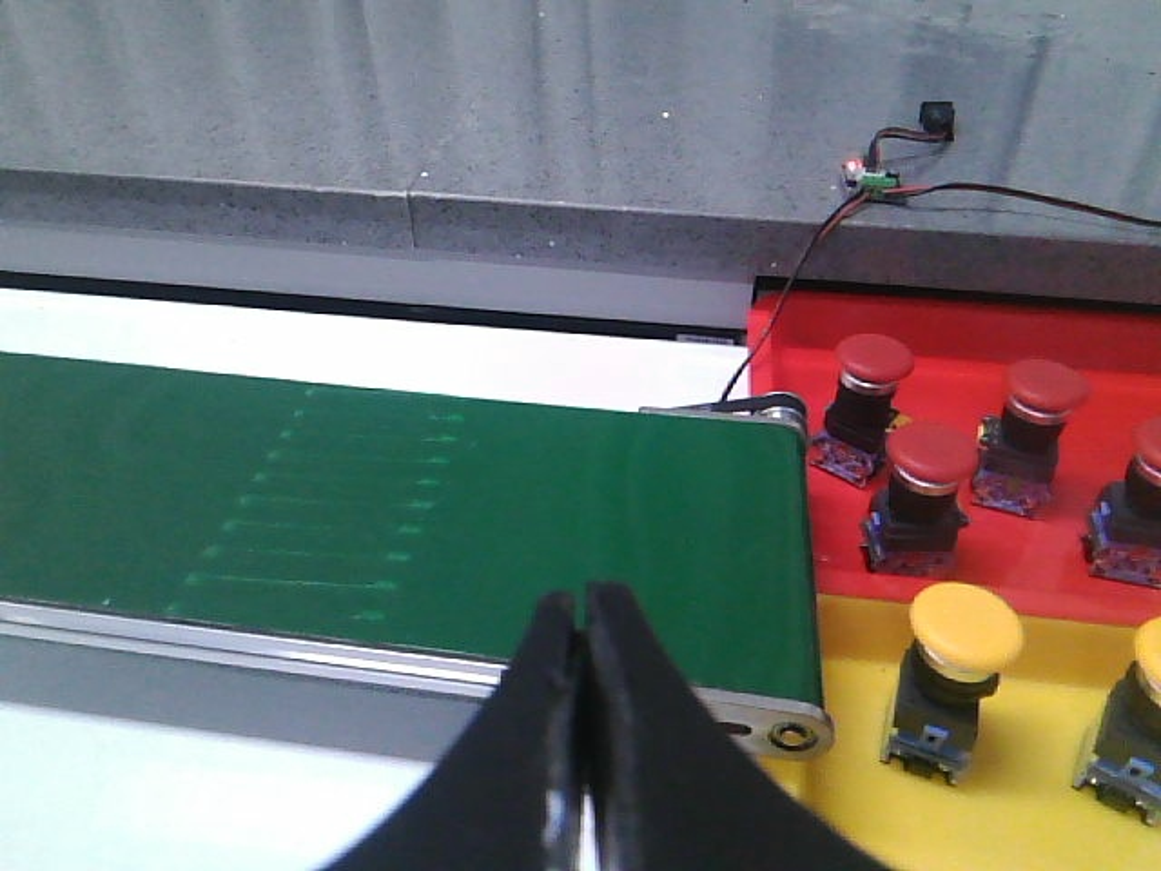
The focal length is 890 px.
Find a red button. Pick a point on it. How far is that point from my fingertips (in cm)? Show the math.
Where the fingertips would meet: at (597, 659), depth ~ 11.7 cm
Red button: at (877, 358), depth ~ 44.5 cm
Ahead = object depth - fingertip depth = 44.5 - 11.7 = 32.8 cm
Right of the fingertips ~ 14.7 cm
Down from the fingertips ~ -6.0 cm
Straight-line distance = sqrt(ahead**2 + right**2 + down**2) = sqrt(32.8**2 + 14.7**2 + (-6.0)**2) = 36.4 cm
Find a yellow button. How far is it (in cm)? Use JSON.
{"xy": [962, 621], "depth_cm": 31.6}
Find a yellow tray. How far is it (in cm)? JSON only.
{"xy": [1018, 815], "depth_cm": 33.9}
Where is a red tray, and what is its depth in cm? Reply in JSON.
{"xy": [965, 343], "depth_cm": 56.8}
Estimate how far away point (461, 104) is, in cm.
67.6
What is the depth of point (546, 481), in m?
0.39
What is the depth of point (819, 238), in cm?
52.6
